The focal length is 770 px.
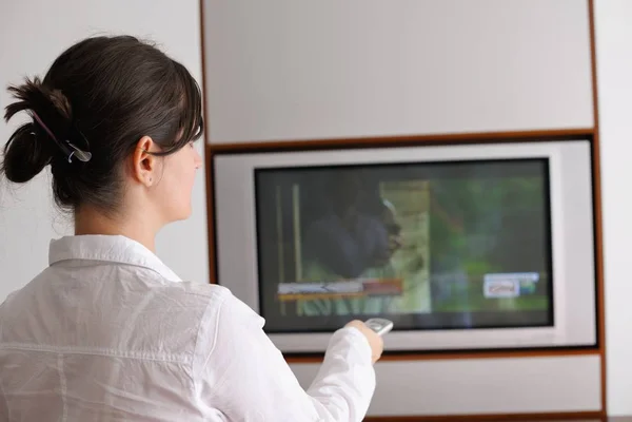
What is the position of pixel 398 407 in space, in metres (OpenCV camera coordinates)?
(0.23, 0.55, 2.18)

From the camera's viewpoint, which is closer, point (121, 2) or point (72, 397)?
point (72, 397)

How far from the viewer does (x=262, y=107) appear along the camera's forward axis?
7.20ft

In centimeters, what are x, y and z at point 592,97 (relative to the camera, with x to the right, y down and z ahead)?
(77, -32, 214)

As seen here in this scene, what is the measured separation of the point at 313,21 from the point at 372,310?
2.76 feet

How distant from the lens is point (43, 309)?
0.75 metres

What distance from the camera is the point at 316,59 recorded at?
2.19 metres

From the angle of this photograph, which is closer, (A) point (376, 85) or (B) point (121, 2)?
(B) point (121, 2)

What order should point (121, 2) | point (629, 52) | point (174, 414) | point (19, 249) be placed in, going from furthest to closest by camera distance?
point (629, 52) > point (121, 2) > point (19, 249) > point (174, 414)

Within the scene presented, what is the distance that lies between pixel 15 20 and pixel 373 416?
149 cm

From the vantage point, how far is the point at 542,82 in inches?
84.7

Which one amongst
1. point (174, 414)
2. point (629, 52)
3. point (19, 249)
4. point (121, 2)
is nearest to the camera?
point (174, 414)

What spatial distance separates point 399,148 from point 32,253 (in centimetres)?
124

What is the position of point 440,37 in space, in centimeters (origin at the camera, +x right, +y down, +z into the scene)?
(35, -49, 217)

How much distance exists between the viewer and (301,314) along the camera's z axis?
223cm

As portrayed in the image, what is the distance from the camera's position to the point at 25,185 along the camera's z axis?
1.17 m

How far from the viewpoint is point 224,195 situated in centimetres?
221

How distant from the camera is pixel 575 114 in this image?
7.04ft

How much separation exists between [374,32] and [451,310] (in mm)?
822

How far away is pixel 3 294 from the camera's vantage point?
3.69 feet

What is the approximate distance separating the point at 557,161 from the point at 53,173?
164 centimetres

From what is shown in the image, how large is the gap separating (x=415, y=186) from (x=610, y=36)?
26.5 inches

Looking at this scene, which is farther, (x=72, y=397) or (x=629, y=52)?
(x=629, y=52)
